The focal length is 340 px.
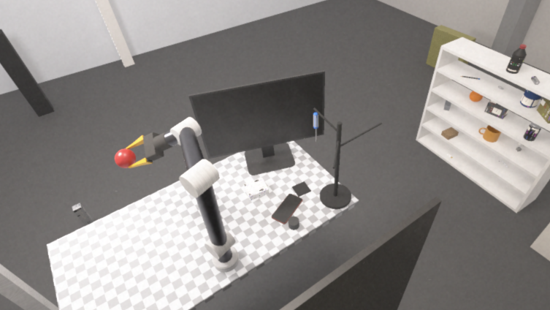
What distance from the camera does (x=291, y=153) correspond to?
1.600 metres

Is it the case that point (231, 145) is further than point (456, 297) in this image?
No

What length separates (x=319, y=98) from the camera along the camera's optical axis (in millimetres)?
1423

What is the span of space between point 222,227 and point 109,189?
1848 millimetres

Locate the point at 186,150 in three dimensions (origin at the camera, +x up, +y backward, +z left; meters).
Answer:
(0.012, -1.011, 0.258)

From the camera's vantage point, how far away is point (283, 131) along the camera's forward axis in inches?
59.11

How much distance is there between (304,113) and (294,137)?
13.4 centimetres

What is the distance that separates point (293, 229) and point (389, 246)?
17.65 inches

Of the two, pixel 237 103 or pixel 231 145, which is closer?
pixel 237 103

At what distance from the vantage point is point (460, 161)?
2.451 metres

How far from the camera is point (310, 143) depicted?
276.1cm

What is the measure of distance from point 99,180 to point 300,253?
5.456 ft

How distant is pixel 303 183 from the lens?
1.468 m

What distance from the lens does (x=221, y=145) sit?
4.866 ft

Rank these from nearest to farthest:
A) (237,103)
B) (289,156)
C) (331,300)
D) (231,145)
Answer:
(331,300) → (237,103) → (231,145) → (289,156)

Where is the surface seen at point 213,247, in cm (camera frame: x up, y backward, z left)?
(-30.0, -111.3, 19.9)

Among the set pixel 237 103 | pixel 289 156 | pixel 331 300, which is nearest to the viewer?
pixel 331 300

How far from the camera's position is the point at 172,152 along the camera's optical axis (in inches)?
111.46

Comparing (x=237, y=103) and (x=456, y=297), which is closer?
(x=237, y=103)

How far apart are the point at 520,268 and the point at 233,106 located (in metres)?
1.838

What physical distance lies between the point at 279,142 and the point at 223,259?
58.5 cm

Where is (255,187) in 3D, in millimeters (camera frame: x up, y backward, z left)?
(-138, -1446, 83)

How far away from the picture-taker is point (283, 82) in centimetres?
133.4
